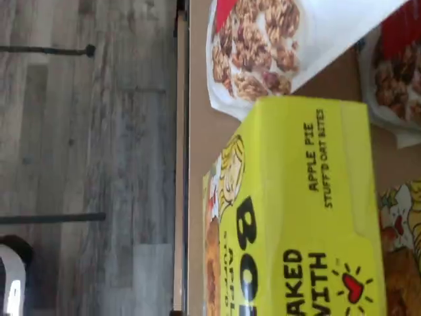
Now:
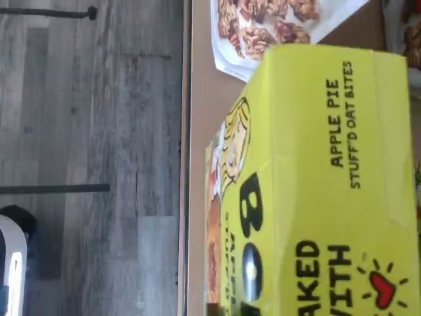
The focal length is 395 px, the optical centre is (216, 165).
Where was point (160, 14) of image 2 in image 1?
[155, 51]
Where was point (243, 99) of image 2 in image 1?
[238, 136]
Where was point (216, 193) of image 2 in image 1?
[214, 216]
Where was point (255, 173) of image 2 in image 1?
[249, 197]
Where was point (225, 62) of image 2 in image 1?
[219, 101]
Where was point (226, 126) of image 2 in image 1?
[223, 158]
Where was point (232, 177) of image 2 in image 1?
[229, 201]
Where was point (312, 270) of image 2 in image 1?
[296, 273]
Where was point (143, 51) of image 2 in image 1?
[138, 85]
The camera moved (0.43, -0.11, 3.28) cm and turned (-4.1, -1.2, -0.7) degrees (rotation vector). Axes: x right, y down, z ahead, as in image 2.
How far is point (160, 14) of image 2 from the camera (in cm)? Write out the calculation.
In image 1: (155, 51)
Lens distortion: small
With the camera's turn undone = (155, 51) rotated by (4.1, 1.2, 0.7) degrees = (164, 19)
Parallax in y = 19 − 14 = 5 px, too small to triangulate
Depth ≈ 108.5 cm
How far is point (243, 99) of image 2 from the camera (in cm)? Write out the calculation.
In image 1: (238, 136)
Lens distortion: small
With the camera's turn undone = (238, 136) rotated by (4.1, 1.2, 0.7) degrees = (247, 108)
Parallax in y = 108 − 99 = 9 px, too small to triangulate
Depth ≈ 16.1 cm
